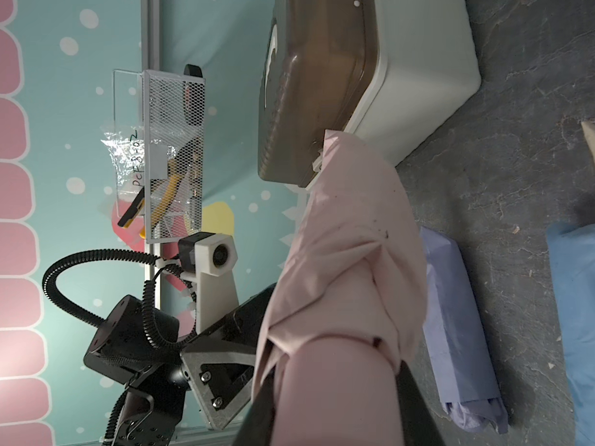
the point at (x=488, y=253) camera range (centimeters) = 33.8
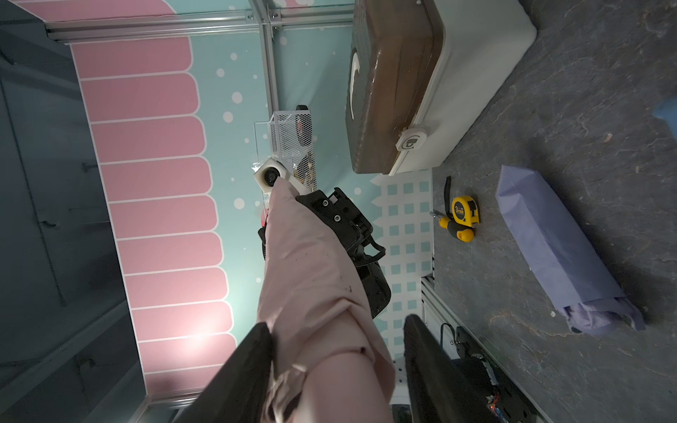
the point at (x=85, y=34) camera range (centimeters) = 60.7
